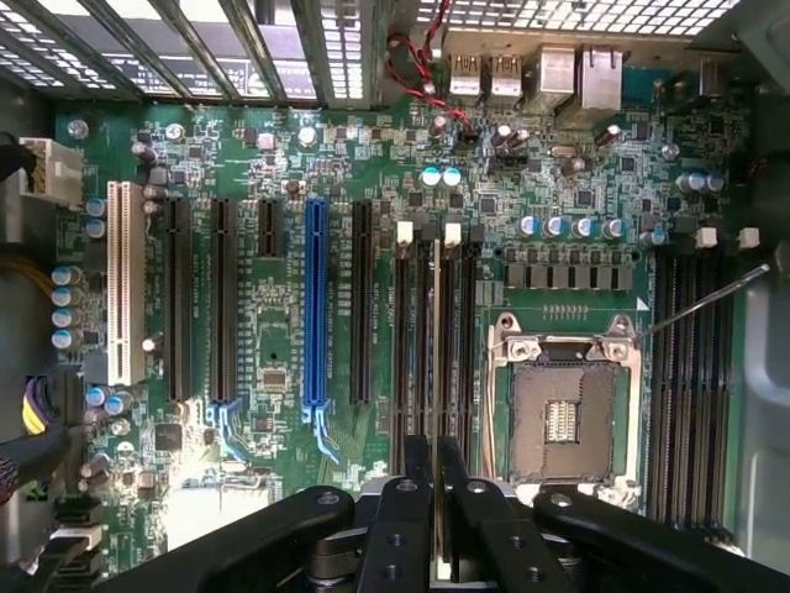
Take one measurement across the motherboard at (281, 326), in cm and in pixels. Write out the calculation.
Real size ≈ 27.2 cm
Opposite edges: (53, 341), (655, 302)
Size in pixels = √((655 − 53)² + (341 − 302)²) = 603 px
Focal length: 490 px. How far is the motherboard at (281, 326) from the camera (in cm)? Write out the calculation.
Distance from the camera = focal length × real size ÷ size in pixels = 490 × 27.2 ÷ 603 = 22.1 cm
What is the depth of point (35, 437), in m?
0.160
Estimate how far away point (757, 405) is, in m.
0.228
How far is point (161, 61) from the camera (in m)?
0.177
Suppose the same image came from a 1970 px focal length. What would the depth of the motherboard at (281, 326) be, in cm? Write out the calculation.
Distance from the camera = focal length × real size ÷ size in pixels = 1970 × 27.2 ÷ 603 = 88.9 cm
